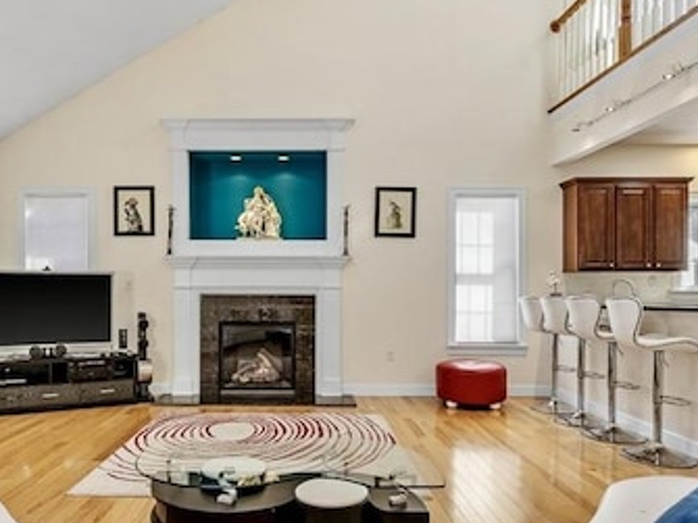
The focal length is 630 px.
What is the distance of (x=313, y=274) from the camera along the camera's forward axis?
647 centimetres

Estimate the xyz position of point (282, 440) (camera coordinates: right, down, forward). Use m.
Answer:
(-0.50, 1.32, 4.52)

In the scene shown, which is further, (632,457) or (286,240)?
(286,240)

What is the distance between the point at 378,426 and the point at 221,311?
215 centimetres

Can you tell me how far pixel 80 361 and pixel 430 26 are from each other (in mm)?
4865

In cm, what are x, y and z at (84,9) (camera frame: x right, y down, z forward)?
(-222, -209, 521)

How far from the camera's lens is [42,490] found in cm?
330

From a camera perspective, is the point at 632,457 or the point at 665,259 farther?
the point at 665,259

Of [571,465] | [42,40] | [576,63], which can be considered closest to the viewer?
[571,465]

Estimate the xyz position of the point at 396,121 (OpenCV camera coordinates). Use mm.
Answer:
(467, -1434, 6724)

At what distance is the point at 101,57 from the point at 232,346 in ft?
10.2

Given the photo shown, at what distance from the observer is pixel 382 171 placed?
667cm

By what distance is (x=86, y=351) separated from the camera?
230 inches

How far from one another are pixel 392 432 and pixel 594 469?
1472 mm

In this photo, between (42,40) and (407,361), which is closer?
(42,40)

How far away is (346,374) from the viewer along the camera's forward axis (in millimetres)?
6508

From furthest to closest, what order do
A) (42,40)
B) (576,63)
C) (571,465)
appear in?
1. (576,63)
2. (42,40)
3. (571,465)

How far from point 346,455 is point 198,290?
2.87 m

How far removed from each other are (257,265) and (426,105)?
2420mm

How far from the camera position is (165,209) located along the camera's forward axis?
650 centimetres

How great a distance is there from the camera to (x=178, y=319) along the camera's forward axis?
6307mm

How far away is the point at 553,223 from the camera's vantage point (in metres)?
6.77

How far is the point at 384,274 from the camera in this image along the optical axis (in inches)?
260
